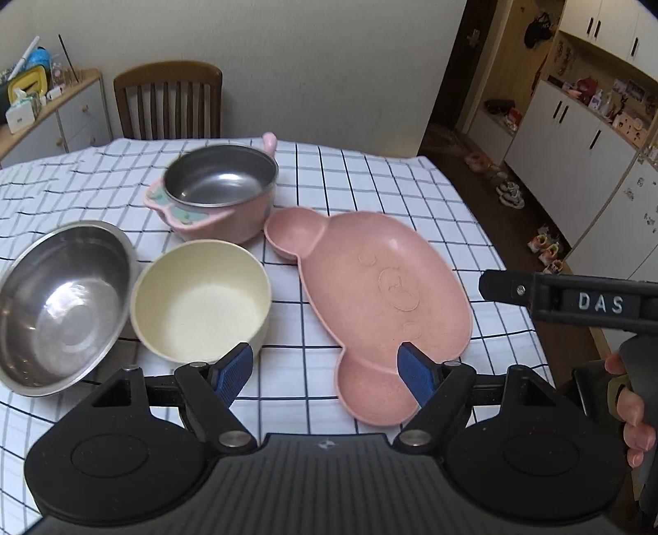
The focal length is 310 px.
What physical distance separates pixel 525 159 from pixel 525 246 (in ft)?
2.41

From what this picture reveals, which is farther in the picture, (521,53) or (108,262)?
(521,53)

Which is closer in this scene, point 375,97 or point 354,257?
point 354,257

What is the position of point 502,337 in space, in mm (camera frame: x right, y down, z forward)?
(198, 71, 301)

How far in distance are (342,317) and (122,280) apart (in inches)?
8.33

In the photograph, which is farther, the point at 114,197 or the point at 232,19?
the point at 232,19

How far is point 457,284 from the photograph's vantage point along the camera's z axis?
0.30m

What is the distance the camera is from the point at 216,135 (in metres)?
0.91

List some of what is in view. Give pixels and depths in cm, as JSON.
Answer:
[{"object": "pink bear-shaped plate", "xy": [383, 288], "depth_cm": 31.6}, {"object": "checked tablecloth", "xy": [370, 173], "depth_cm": 45.9}, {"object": "pink steel-lined bowl", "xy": [222, 189], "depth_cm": 32.9}, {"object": "steel bowl", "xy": [62, 305], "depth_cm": 23.5}, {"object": "cream bowl", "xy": [202, 296], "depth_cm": 27.3}]

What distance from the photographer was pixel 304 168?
43.7 cm

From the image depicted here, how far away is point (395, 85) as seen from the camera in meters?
0.95

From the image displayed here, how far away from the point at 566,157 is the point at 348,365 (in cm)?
211.2

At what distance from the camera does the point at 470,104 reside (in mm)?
2358

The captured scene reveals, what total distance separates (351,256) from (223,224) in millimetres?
141

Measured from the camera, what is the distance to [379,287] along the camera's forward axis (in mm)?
316

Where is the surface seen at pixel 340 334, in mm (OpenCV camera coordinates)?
(12, 52, 263)

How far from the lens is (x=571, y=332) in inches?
49.84

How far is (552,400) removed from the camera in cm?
6.6
